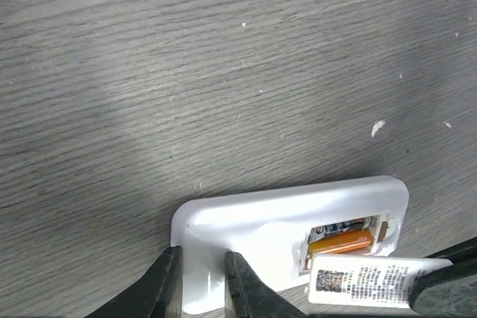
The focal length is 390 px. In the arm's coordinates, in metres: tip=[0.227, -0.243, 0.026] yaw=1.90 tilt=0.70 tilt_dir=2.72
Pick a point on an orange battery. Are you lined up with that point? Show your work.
Orange battery: at (340, 243)
Spot straight below the gripper: (199, 257)
Gap right in the image ≈ 0.070 m
Gap up in the image ≈ -0.008 m (as if seen from straight overhead; perspective puts the point's pixel above the landing spot)
Image right, in the arm's axes = (cos(yaw), sin(yaw)) = (cos(1.90), sin(1.90)) = (-0.323, 0.946)
Image up, in the arm's axes = (-sin(yaw), cos(yaw)) = (-0.946, -0.323)
Move = gap right × image right + gap up × image up = 0.070 × (-0.323, 0.946) + (-0.008) × (-0.946, -0.323) = (-0.015, 0.069) m
New position = tip + move = (0.227, -0.243) + (-0.015, 0.069) = (0.212, -0.174) m
Length of the move = √((-0.015)² + 0.069²) = 0.071 m
Lined up (within 0.02 m)? 0.071 ≥ 0.02, so no
